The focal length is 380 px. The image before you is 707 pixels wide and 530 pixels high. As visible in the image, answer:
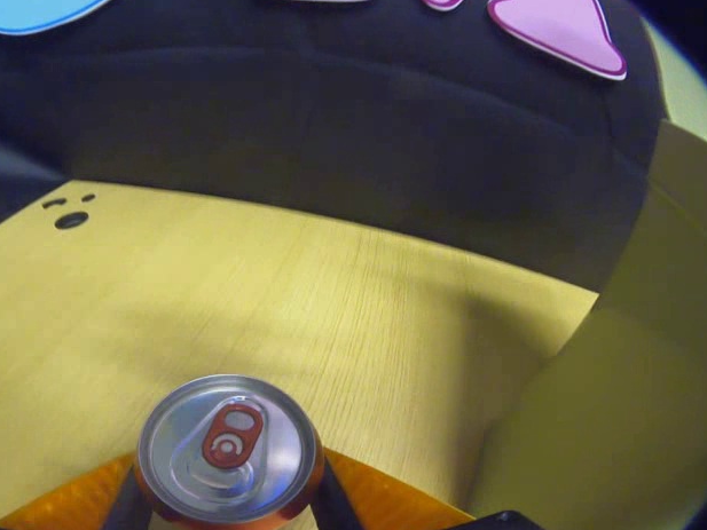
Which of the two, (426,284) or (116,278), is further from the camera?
(426,284)

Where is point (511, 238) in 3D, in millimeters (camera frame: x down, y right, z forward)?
(-44, 216, 462)

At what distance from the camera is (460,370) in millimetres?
331

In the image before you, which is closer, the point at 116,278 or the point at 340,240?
the point at 116,278

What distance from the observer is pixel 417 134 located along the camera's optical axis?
367 mm

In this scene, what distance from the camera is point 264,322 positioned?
333mm

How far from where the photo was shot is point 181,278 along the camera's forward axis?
0.363 metres

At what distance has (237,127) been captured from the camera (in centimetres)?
39.1

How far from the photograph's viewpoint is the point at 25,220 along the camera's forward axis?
41.5 cm

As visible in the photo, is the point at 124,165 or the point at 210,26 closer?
the point at 210,26

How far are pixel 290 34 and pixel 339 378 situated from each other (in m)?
0.360

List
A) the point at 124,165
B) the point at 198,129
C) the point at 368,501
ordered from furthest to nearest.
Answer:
the point at 124,165
the point at 198,129
the point at 368,501

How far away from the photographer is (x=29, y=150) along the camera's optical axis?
0.418 meters

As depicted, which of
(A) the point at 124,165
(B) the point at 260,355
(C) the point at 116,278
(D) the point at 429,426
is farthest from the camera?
(A) the point at 124,165

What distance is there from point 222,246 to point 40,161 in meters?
0.419

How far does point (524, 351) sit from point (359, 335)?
0.194 metres

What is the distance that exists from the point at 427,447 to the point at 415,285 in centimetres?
21.1

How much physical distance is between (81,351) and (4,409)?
10.1 centimetres

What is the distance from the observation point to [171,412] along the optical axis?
0.098m

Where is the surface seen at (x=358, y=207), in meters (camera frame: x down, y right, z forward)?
(-0.083, 0.009, 0.475)

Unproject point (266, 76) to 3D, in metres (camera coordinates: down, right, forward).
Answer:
(-0.223, -0.070, 0.329)

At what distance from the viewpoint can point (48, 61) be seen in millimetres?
275

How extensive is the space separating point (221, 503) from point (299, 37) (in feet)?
1.273
